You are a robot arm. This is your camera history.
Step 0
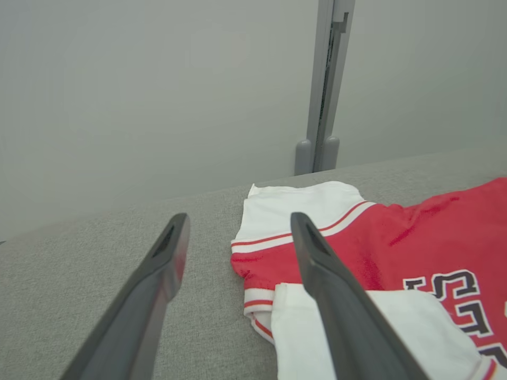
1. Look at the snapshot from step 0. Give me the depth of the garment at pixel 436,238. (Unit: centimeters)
approx. 24.4 centimeters
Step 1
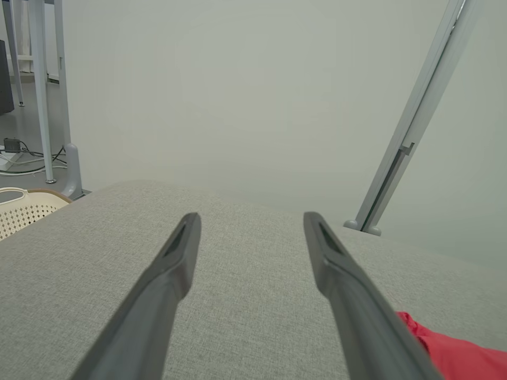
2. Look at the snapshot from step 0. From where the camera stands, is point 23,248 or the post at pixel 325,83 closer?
point 23,248
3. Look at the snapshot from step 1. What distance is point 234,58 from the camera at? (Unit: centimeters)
approx. 68.8 centimeters
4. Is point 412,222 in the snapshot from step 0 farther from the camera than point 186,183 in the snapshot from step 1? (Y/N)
N
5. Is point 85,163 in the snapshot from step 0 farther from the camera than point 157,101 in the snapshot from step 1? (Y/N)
N
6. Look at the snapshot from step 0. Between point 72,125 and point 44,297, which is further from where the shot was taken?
point 72,125
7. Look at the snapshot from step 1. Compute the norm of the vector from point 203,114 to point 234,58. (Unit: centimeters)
approx. 17.1 centimeters
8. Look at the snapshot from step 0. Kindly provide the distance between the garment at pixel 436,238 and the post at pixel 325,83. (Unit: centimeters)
approx. 45.5 centimeters
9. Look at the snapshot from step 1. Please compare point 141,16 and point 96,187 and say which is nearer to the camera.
point 141,16
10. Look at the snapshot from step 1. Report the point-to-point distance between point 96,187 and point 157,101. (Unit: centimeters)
approx. 41.4 centimeters
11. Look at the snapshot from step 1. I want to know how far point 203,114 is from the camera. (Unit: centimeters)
approx. 75.7 centimeters
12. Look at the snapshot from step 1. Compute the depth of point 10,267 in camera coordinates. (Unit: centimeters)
approx. 25.7 centimeters
